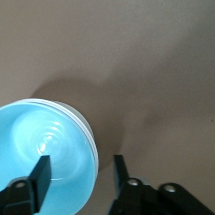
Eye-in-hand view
<question>What is the projected distance from the fingertips to the bowl at pixel 31,148 along the approach direction?</question>
<answer>54 mm</answer>
<question>Camera view: the bowl at pixel 31,148 left or right of the gripper?</question>
<answer>Left</answer>
